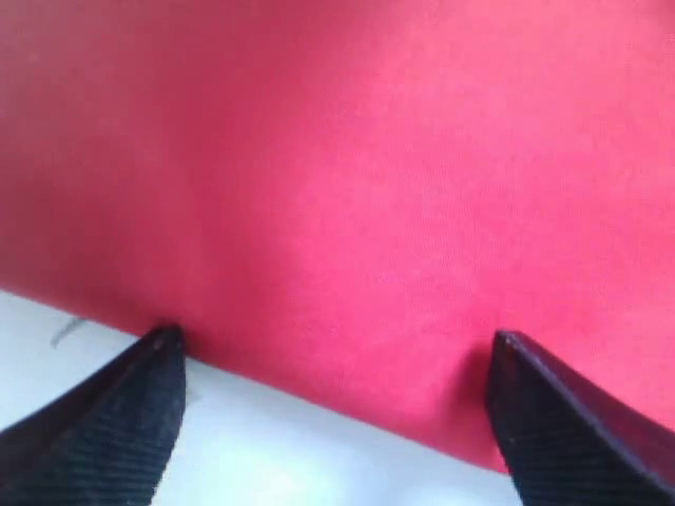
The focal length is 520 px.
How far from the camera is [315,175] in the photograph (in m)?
0.11

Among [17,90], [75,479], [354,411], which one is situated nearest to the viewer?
[75,479]

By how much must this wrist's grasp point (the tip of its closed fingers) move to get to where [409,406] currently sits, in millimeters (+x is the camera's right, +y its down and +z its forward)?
(16, 10, 5)

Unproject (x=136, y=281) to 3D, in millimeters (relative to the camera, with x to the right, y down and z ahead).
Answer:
(-44, 12, 114)

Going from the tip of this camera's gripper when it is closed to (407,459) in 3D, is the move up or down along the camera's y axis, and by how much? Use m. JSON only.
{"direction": "down", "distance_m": 0.028}

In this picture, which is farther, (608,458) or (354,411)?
(354,411)

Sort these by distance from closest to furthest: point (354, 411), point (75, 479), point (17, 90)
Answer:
point (75, 479)
point (17, 90)
point (354, 411)

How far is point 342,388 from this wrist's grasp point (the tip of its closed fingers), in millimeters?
6

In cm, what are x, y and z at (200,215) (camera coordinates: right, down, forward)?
(-2.9, -0.3, 11.3)

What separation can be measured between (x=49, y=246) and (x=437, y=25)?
0.09m

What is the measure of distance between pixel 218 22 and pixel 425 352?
0.09 m

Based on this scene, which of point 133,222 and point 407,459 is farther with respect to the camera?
point 407,459

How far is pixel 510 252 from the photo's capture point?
0.12 meters

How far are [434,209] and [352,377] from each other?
44 mm

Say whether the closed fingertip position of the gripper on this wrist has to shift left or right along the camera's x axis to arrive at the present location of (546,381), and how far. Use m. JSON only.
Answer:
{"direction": "right", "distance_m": 0.036}

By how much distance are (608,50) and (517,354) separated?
69 millimetres

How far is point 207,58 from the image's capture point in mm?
107

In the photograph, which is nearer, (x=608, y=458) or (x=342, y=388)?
(x=608, y=458)

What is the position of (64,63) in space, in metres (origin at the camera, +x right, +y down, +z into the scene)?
(-0.054, -0.033, 0.104)

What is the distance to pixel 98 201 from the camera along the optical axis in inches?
4.35

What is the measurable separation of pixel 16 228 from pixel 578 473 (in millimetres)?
115

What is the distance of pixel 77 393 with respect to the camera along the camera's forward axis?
8.6cm

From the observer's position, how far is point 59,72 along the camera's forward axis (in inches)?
4.10

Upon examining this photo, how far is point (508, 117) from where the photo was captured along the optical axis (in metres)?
0.12

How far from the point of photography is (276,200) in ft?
0.37

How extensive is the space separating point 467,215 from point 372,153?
0.087 feet

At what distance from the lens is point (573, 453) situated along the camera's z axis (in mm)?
83
